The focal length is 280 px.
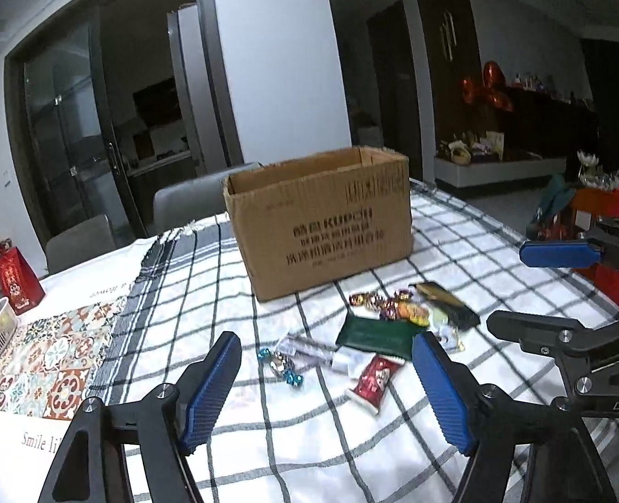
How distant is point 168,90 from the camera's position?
9.107ft

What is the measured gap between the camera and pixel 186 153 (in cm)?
297.4

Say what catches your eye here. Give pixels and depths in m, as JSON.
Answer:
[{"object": "open cardboard box", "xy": [321, 220], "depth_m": 0.334}]

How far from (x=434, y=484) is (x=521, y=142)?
333.5 centimetres

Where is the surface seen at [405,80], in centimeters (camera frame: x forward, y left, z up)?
(244.4, -98.4, 182.6)

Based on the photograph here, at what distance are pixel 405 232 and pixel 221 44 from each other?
1379mm

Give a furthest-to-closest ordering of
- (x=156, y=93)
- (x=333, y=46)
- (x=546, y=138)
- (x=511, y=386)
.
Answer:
(x=156, y=93), (x=546, y=138), (x=333, y=46), (x=511, y=386)

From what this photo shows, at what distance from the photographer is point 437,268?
365 millimetres

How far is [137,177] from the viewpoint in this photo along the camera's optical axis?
9.792ft

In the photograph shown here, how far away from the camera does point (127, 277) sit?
52.5 centimetres

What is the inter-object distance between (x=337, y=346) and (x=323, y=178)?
182mm

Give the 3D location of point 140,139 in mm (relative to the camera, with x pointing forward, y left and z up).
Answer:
(3068, 2297, 1521)

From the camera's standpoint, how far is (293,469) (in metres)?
0.171

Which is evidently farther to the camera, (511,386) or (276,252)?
(276,252)

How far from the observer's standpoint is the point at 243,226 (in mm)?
312

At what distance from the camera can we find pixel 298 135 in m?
1.393

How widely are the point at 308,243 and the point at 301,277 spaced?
0.049m

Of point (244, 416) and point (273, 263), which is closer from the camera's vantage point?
point (244, 416)
